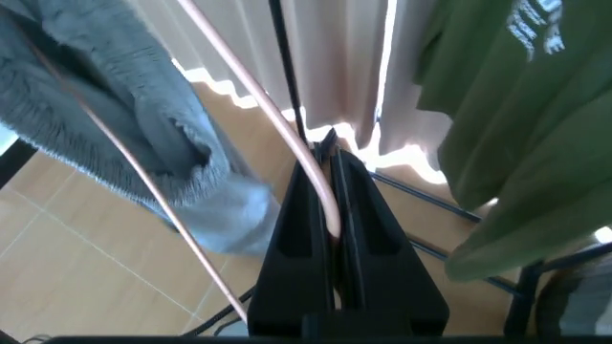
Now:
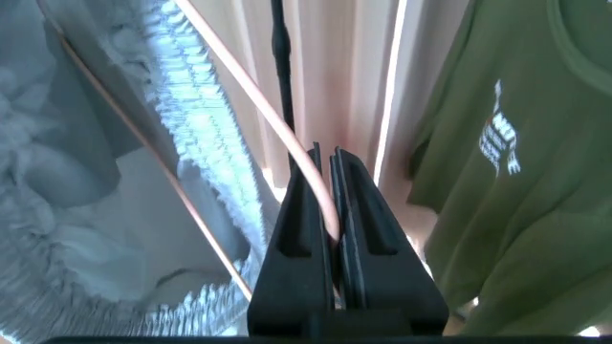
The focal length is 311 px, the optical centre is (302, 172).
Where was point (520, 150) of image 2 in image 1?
[565, 23]
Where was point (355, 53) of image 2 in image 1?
out of view
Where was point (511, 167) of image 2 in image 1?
[550, 46]
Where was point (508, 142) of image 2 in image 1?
[548, 15]
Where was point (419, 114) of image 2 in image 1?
[430, 1]
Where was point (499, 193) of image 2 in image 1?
[532, 81]
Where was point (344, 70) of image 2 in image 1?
out of view
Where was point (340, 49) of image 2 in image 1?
out of view
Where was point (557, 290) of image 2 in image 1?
[598, 181]
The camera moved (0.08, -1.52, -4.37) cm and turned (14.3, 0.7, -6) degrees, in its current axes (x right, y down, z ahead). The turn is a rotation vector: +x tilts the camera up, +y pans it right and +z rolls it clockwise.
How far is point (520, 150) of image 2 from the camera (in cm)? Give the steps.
Match in image 1: (565, 23)
Lens distortion: small
Corrected for the turn = (565, 23) rotated by (-14.3, -0.7, 6) degrees = (550, 136)
Shift in x = 550 - 520 = 30 px
Pixels from centre = 550 - 302 = 248 px
Depth = (focal length * move right - pixels from centre * move ahead) / shift = (311 * 0.08 - 248 * (-4.37)) / 30 = (24.88 - (-1083.76)) / 30 = 1108.64 / 30 = 37.0 cm
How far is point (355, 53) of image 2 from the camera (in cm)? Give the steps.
Match in image 1: out of view, so can't triangulate
Estimated depth: about 62.3 cm
